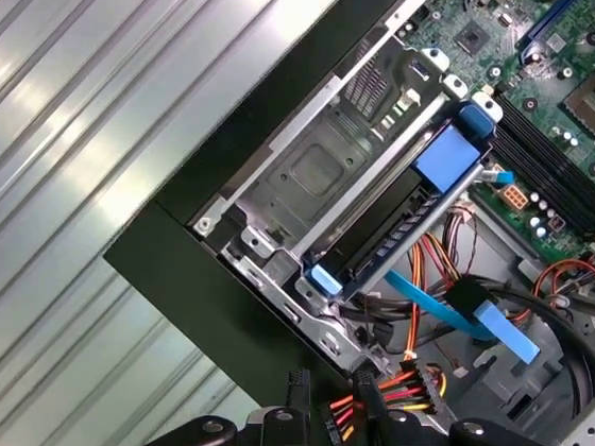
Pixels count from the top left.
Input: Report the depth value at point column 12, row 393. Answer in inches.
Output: 14.5 in
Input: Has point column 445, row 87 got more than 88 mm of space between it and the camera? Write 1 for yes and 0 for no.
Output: 1
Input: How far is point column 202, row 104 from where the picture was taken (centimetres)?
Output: 36.2 cm
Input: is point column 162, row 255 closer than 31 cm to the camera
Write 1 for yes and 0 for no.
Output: 1
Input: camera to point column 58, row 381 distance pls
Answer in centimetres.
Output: 36.7 cm
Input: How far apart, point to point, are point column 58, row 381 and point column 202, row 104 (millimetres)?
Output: 273 mm
